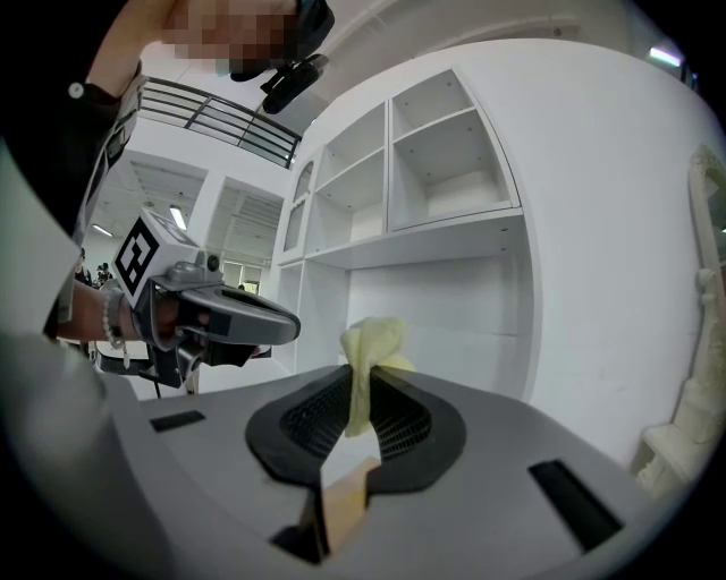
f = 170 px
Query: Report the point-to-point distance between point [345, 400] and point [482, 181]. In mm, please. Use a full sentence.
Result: The distance separating point [345, 400] and point [482, 181] is roughly 701 mm.
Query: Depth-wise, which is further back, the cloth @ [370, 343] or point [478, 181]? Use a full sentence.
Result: In terms of distance to the camera, between the cloth @ [370, 343] and point [478, 181] the larger belongs to point [478, 181].
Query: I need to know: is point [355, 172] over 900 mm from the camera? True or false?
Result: False
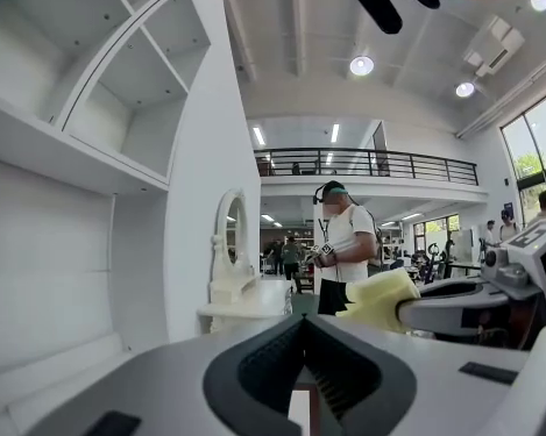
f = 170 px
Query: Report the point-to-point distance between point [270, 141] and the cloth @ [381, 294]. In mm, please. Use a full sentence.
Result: The distance separating point [270, 141] and the cloth @ [381, 294] is roughly 5672 mm.
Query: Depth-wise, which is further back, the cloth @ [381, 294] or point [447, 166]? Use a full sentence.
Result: In terms of distance to the camera, between the cloth @ [381, 294] and point [447, 166] the larger belongs to point [447, 166].
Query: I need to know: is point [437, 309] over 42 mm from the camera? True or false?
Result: True
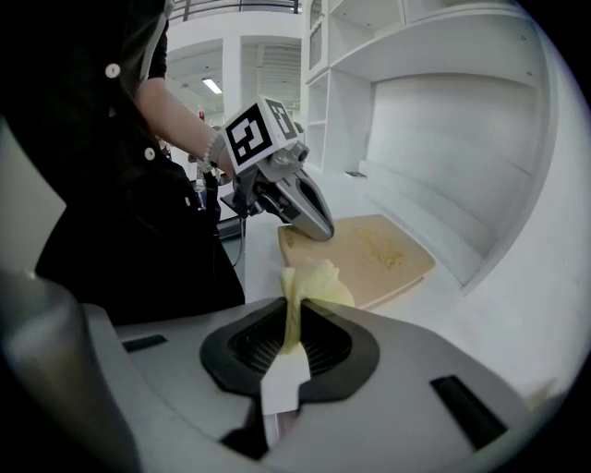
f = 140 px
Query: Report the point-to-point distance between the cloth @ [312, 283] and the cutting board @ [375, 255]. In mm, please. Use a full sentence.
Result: The distance separating the cloth @ [312, 283] and the cutting board @ [375, 255] is roughly 123 mm.
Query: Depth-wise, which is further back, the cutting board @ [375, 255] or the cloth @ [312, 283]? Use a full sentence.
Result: In terms of distance to the camera, between the cutting board @ [375, 255] and the cloth @ [312, 283] the larger belongs to the cutting board.
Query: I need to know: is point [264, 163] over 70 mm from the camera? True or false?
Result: True
